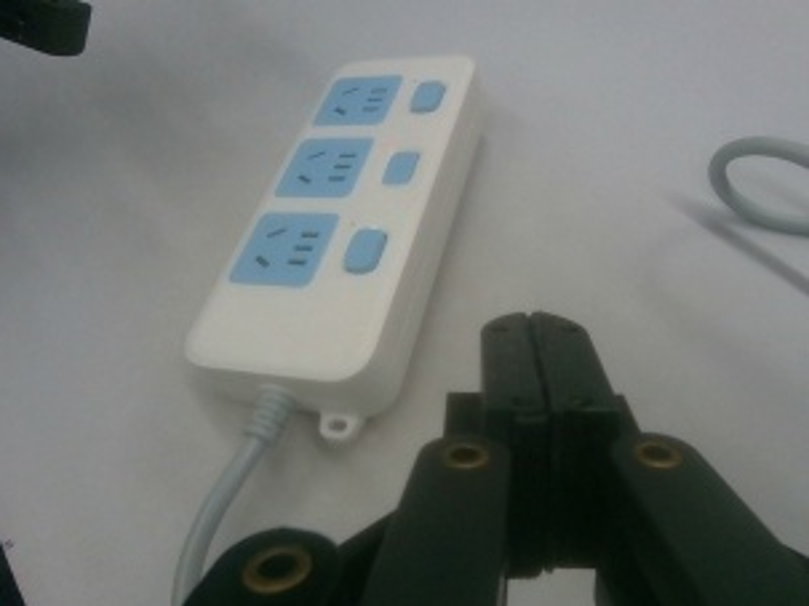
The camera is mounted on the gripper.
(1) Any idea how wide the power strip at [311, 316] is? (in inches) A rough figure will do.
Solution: The breadth of the power strip at [311, 316] is about 3 in.
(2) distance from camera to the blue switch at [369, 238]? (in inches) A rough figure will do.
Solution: The blue switch at [369, 238] is at a depth of 8 in.
